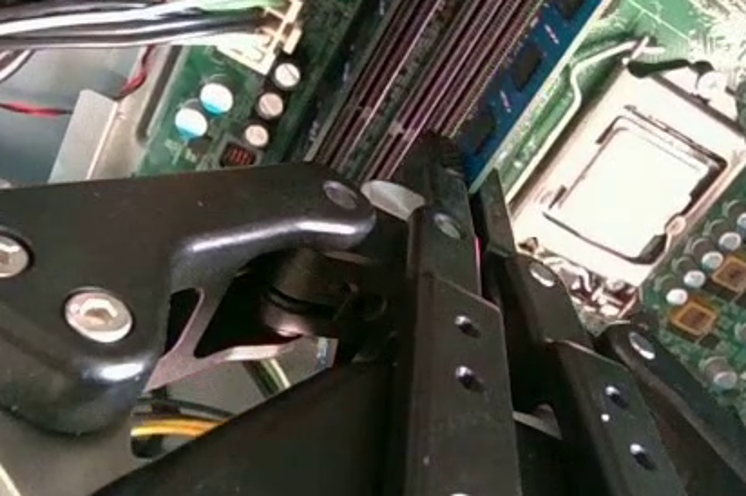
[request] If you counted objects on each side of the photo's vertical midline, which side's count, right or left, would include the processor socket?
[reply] right
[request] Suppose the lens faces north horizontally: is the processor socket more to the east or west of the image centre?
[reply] east
